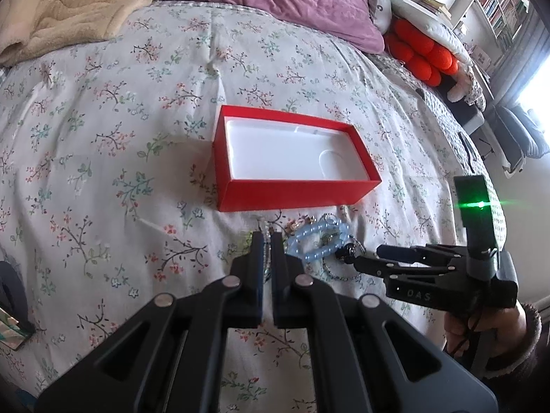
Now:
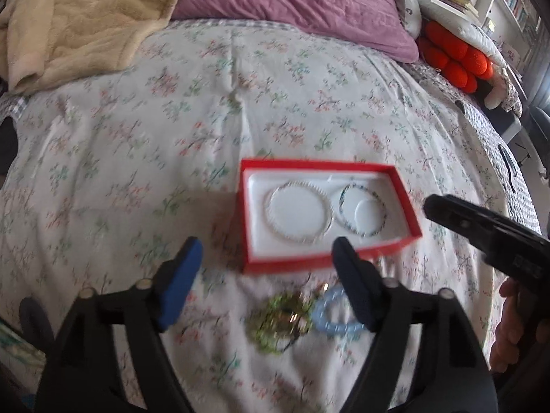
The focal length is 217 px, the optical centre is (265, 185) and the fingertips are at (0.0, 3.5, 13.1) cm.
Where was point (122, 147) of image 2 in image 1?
[107, 103]
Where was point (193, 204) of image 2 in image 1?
[175, 146]
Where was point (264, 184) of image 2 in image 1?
[240, 128]
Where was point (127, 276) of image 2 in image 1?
[108, 215]
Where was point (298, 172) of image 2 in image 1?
[270, 122]
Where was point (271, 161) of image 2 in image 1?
[247, 109]
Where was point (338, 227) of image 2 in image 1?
[304, 169]
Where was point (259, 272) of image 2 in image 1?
[234, 208]
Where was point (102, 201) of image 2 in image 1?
[86, 148]
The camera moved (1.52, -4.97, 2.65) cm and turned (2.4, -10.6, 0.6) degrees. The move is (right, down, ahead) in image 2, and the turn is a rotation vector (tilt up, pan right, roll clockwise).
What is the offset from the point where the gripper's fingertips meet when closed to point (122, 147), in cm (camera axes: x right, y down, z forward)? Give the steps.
Match in image 1: (107, 103)
Lens distortion: too large to triangulate
Depth by eye ≈ 23.0 cm
Right of the camera ≈ -18.4 cm
Down from the camera ≈ -4.8 cm
From the fingertips = (right, down, depth) − fingertips = (-18.4, -4.8, 23.0) − (0.0, 3.5, 13.1) = (-18.4, -8.3, 9.9) cm
Between the fingers? no
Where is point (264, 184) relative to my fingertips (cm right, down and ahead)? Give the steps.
Match in image 1: (240, 128)
Lens distortion: small
Without the rotation = (240, 128) rotated by (-2.4, 10.6, -0.6) degrees = (280, 138)
Shift in y = 138 − 184 = -46 px
Pixels from centre = 138 − 185 = -47 px
Depth = (focal length × move down − pixels from centre × move ahead) ÷ shift = (217 × (-4.97) − (-47) × 2.65) ÷ (-46) = (-1078.49 − (-124.55)) ÷ (-46) = -953.94 ÷ (-46) = 20.7 cm
Right of the camera = (x − centre x) × depth ÷ focal length = (264 − 265) × 20.7 ÷ 217 = -0.1 cm
Down from the camera = (y − centre y) × depth ÷ focal length = (184 − 185) × 20.7 ÷ 217 = -0.1 cm
From the fingertips = (right, down, depth) − fingertips = (-0.1, -0.1, 20.7) − (0.0, 3.5, 13.1) = (-0.1, -3.6, 7.6) cm
Between the fingers? no
